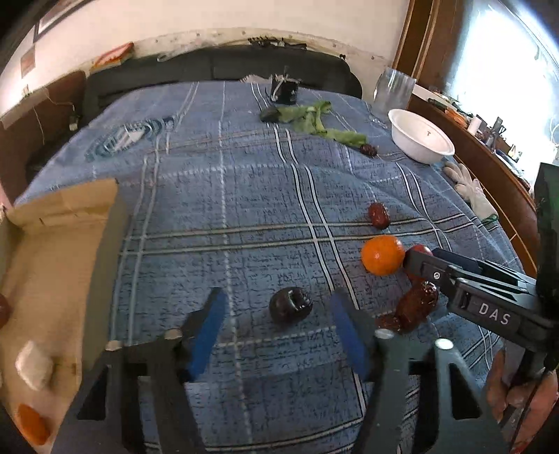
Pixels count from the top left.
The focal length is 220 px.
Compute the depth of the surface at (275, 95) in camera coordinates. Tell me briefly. Maybe 14.3 inches.
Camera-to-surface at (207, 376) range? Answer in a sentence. I'd estimate 3.9 inches.
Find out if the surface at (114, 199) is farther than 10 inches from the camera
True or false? False
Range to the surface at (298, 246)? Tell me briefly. Roughly 6.5 inches from the viewpoint.
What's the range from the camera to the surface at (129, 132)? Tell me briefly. Roughly 10.1 inches.
